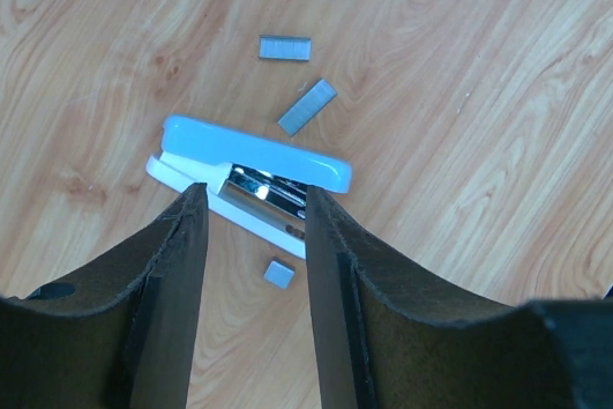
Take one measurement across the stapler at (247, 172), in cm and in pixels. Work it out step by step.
Real size: about 4.6 cm
Endpoints: (225, 218), (264, 139)
Size in the image = sqrt((264 - 225)^2 + (218 - 139)^2) = 88 px
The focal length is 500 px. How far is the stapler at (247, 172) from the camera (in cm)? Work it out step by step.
Depth = focal length * real size / size in the image = 500 * 4.6 / 88 = 26.1 cm
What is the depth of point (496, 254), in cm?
27.3
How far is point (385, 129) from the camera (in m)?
0.278
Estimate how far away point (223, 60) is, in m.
0.289
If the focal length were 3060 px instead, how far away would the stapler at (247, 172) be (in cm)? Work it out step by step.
Depth = focal length * real size / size in the image = 3060 * 4.6 / 88 = 160.0 cm
